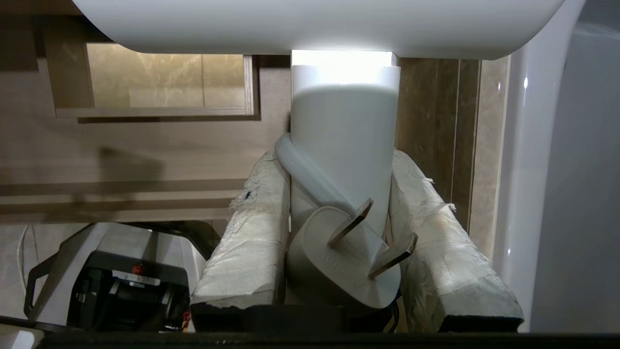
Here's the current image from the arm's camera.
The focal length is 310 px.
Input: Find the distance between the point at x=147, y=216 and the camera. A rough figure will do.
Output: 603 mm
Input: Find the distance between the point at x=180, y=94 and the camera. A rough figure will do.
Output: 767 mm
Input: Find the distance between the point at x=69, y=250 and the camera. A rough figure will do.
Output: 824 mm
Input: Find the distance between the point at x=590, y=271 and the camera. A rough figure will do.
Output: 505 mm
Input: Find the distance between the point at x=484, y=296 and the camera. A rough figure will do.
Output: 73 mm
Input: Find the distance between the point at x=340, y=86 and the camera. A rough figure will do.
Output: 99 mm
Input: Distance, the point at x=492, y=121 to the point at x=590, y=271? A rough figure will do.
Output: 303 mm
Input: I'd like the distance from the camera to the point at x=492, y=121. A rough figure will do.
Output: 473 mm
